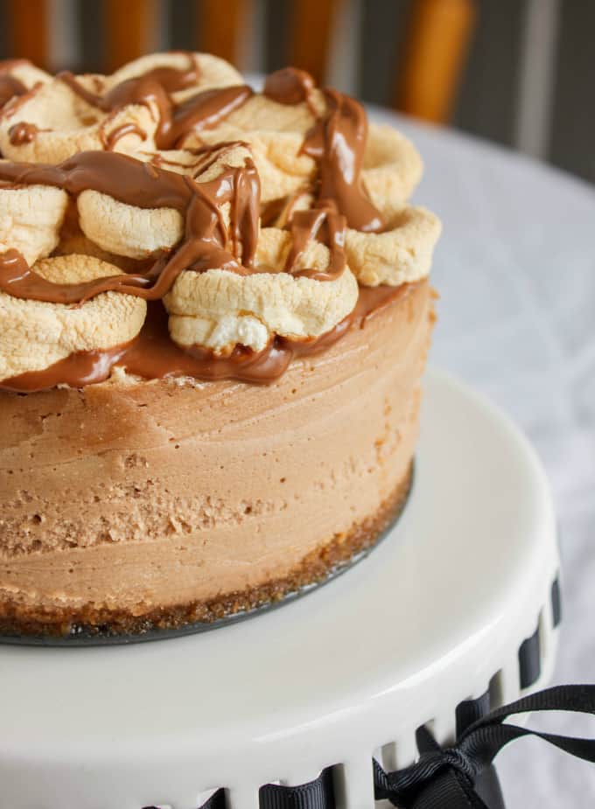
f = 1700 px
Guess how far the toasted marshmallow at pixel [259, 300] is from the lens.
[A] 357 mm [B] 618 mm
A
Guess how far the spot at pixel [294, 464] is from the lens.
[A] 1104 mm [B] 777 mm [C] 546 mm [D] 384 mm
D
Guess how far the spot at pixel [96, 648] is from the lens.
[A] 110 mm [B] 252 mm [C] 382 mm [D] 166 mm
C
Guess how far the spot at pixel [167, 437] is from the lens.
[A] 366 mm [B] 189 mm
A
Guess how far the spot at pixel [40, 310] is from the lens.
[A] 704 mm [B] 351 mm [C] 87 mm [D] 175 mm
B
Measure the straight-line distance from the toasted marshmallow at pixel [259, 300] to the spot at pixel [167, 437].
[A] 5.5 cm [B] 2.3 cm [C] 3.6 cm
C
